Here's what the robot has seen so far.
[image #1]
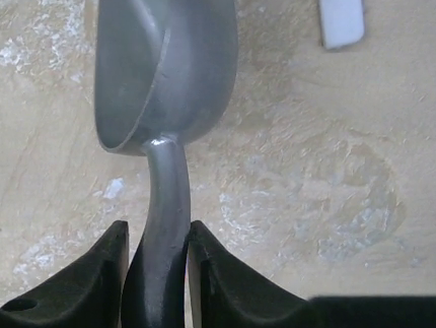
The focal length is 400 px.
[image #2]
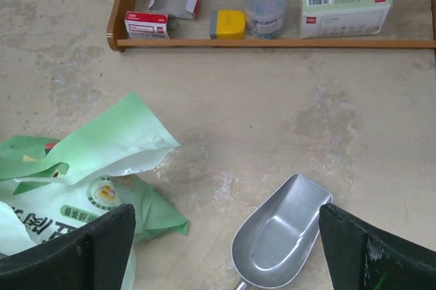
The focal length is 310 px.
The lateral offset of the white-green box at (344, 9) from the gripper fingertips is 0.15 m right.
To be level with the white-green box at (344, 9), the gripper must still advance 0.34 m.
